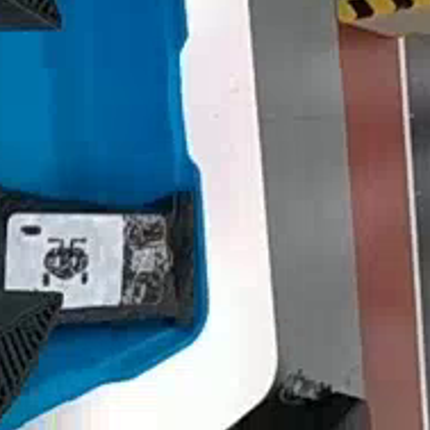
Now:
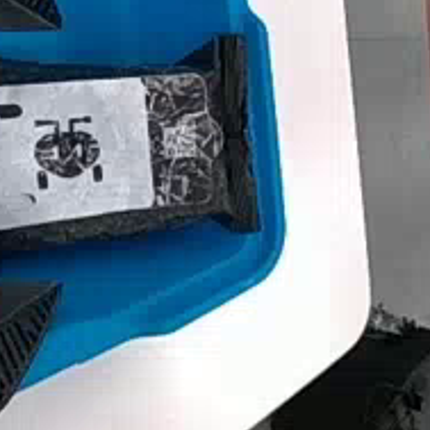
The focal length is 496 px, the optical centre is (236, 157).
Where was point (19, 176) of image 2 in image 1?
[31, 276]
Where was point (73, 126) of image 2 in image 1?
[73, 244]
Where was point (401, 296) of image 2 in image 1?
[318, 363]
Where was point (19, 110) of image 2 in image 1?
[39, 230]
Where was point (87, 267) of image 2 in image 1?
[69, 335]
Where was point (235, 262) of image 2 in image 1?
[173, 331]
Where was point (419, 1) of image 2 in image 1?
[336, 88]
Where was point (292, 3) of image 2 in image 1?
[218, 131]
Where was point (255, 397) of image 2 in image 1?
out of view
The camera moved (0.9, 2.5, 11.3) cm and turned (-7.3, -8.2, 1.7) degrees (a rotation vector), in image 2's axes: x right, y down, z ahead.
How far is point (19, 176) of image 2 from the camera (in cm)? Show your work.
In image 1: (31, 276)
Lens distortion: small
Corrected for the turn = (31, 276) rotated by (7.3, 8.2, -1.7) degrees = (116, 211)
Shift in x = 116 − 19 = 97 px
Pixels from centre = 116 − 236 = -120 px
Depth = (focal length × move right − pixels from centre × move ahead) ÷ shift = (496 × 0.9 − (-120) × 11.3) ÷ 97 = (446.4 − (-1356)) ÷ 97 = 1802.4 ÷ 97 = 18.6 cm
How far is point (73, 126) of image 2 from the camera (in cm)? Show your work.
In image 1: (73, 244)
Lens distortion: small
Corrected for the turn = (73, 244) rotated by (7.3, 8.2, -1.7) degrees = (152, 181)
Shift in x = 152 − 73 = 79 px
Pixels from centre = 152 − 236 = -84 px
Depth = (focal length × move right − pixels from centre × move ahead) ÷ shift = (496 × 0.9 − (-84) × 11.3) ÷ 79 = (446.4 − (-949.2)) ÷ 79 = 1395.6 ÷ 79 = 17.7 cm
